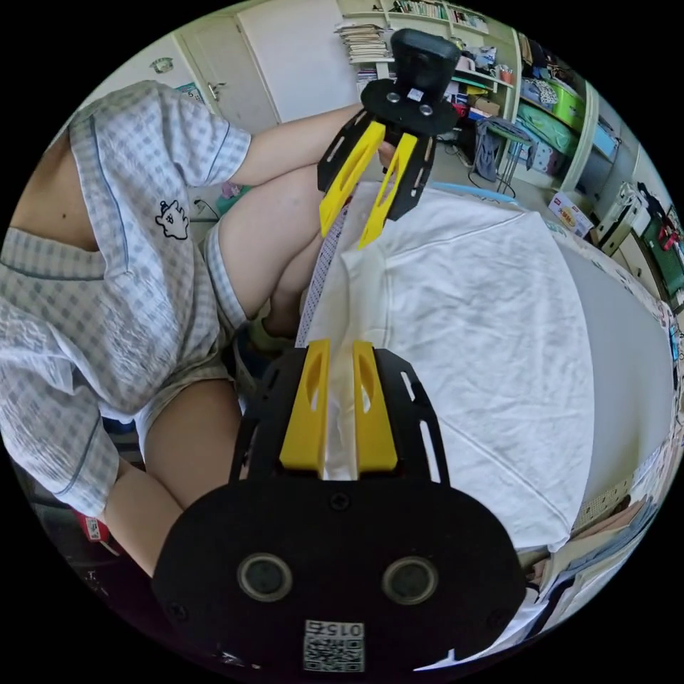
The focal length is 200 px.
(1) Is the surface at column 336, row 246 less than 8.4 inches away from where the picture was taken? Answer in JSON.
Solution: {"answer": false}
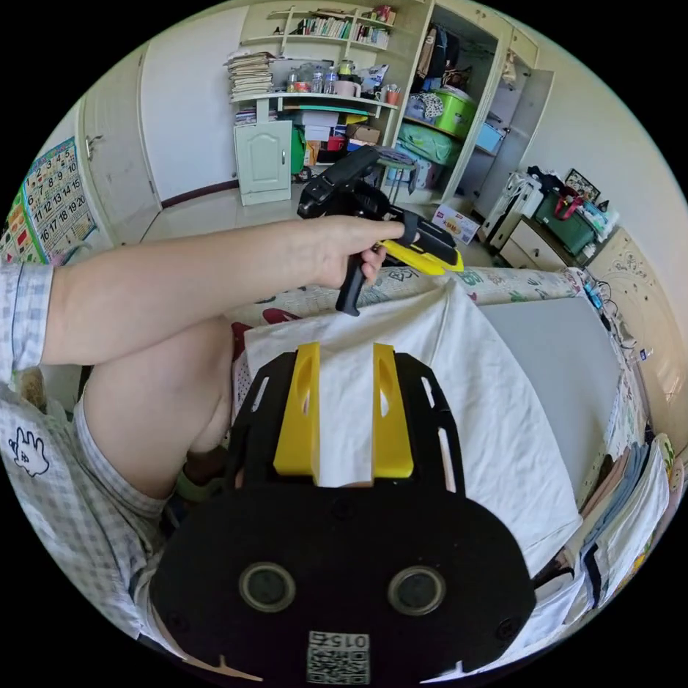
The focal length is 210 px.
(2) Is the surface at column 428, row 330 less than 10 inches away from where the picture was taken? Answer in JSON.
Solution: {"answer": false}
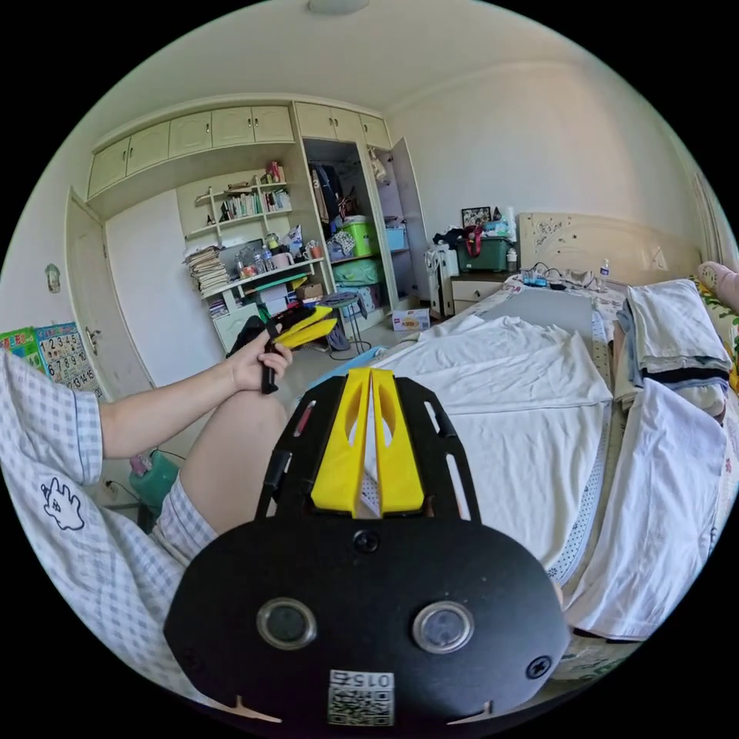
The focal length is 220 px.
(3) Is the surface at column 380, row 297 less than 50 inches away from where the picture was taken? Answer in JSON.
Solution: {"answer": false}
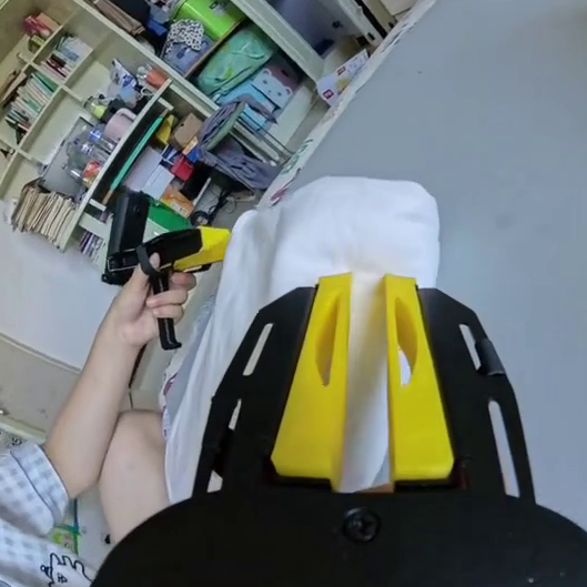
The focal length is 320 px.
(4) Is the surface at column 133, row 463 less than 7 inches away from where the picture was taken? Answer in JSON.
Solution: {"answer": false}
